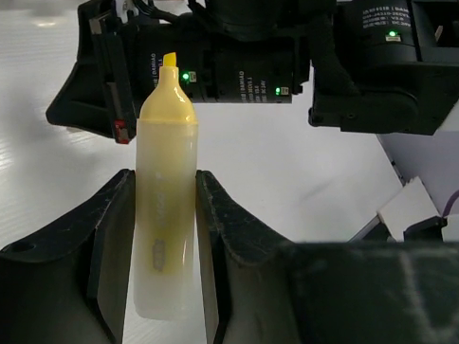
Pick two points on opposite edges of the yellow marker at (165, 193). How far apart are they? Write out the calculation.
True span ≈ 10.5 cm
Edge pixels: (162, 318), (169, 54)
Span in pixels = sqrt((169 - 162)^2 + (318 - 54)^2) = 264 px
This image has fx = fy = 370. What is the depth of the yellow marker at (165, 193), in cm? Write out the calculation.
Depth = focal length * true span / span in pixels = 370 * 10.5 / 264 = 14.7 cm
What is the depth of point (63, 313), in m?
0.06
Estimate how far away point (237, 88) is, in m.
0.24
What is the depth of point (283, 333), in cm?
3.2
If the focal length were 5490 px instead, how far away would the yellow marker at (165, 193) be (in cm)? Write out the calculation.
Depth = focal length * true span / span in pixels = 5490 * 10.5 / 264 = 218.4 cm
